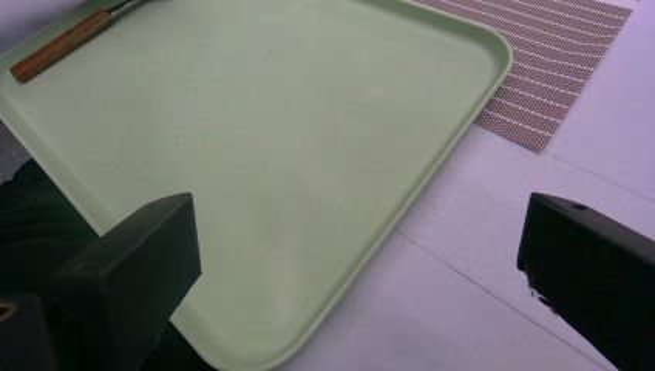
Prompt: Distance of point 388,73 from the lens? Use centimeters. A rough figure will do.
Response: Around 24 centimeters.

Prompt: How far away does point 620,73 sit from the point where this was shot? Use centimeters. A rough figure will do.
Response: Around 22 centimeters.

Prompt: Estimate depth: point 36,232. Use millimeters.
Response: Around 207 millimeters.

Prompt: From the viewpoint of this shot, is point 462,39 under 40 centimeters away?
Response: Yes.

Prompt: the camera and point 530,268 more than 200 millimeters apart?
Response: No.

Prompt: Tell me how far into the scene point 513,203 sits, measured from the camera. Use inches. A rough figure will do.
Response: Around 7 inches.

